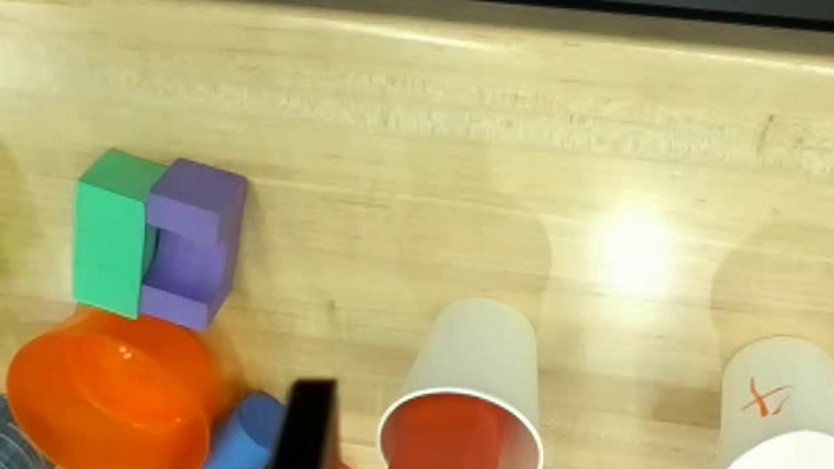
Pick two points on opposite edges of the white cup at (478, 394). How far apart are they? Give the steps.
True span ~ 6.8 cm
Opposite edges: (415, 361), (537, 426)
Apparent span = sqrt((537 - 415)**2 + (426 - 361)**2) = 138 px
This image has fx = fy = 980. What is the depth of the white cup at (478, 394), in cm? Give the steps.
Distance from the camera = focal length * true span / apparent span = 980 * 6.8 / 138 = 48.3 cm
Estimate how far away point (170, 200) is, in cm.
47.1
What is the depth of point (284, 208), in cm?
50.8
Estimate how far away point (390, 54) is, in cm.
44.9
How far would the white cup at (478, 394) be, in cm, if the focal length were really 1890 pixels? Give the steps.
Distance from the camera = focal length * true span / apparent span = 1890 * 6.8 / 138 = 93.1 cm
